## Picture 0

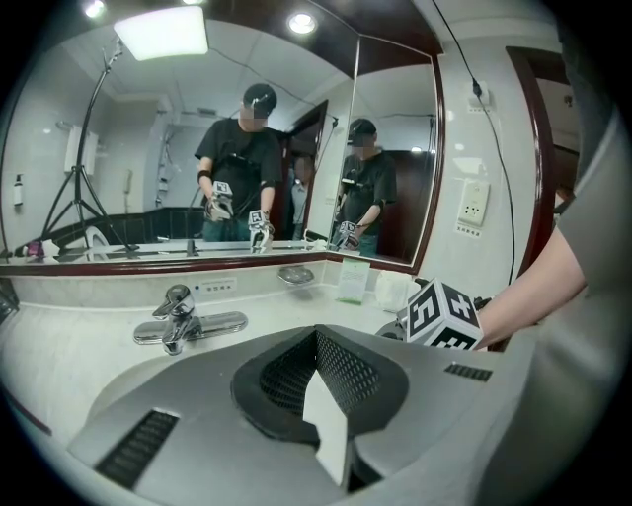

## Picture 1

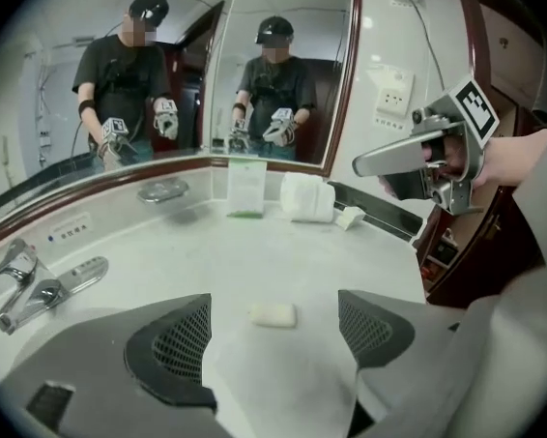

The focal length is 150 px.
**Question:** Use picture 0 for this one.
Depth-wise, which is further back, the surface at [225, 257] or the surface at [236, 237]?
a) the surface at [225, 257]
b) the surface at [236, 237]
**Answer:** b

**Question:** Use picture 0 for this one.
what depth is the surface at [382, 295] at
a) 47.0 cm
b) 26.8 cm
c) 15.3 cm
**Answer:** a

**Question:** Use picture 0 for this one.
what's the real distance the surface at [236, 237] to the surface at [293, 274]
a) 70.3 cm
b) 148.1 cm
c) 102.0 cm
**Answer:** a

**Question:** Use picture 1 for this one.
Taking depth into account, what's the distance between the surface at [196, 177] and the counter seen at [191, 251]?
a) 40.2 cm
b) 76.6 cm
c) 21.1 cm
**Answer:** c

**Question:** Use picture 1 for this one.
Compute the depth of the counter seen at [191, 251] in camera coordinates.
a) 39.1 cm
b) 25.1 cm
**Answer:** b

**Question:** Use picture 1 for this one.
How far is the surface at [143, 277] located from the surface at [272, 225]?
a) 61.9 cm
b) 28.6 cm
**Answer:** b

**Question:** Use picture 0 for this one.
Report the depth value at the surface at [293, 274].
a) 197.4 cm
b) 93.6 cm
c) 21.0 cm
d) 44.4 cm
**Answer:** d

